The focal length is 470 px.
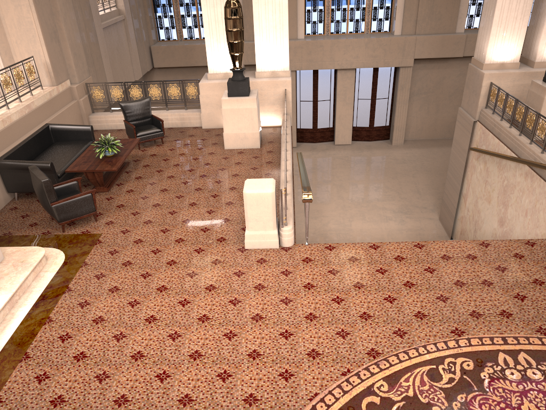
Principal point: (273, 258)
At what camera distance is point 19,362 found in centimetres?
455

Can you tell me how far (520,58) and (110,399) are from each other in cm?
1082

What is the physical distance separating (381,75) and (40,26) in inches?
445

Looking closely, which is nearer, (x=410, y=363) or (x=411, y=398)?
(x=411, y=398)

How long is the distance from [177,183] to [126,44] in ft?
27.3

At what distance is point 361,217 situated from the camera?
1290 centimetres

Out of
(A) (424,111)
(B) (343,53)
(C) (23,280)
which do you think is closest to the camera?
(C) (23,280)

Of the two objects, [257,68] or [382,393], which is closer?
[382,393]

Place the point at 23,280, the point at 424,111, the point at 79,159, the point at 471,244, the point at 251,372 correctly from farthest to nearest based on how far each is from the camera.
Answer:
the point at 424,111
the point at 79,159
the point at 471,244
the point at 23,280
the point at 251,372

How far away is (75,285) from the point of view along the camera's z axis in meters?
5.58

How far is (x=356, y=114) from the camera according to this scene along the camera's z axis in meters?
17.3

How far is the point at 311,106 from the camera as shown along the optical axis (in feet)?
56.1

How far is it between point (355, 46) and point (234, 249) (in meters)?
12.1

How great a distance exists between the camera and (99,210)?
7.21 m

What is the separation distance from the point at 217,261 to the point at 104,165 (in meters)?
3.06

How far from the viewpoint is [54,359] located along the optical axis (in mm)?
4563

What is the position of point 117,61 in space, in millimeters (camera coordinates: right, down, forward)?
(-4373, -5526, 13171)

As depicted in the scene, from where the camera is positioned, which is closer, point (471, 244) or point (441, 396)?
point (441, 396)

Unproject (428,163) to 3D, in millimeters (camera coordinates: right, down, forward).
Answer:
(5248, -3234, 15860)

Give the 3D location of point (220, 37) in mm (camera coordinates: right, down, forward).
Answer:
(-1074, -4530, 9603)

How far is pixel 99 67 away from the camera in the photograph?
11.7 meters

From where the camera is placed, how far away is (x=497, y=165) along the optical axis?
9.16m

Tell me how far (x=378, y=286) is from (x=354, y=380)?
57.3 inches
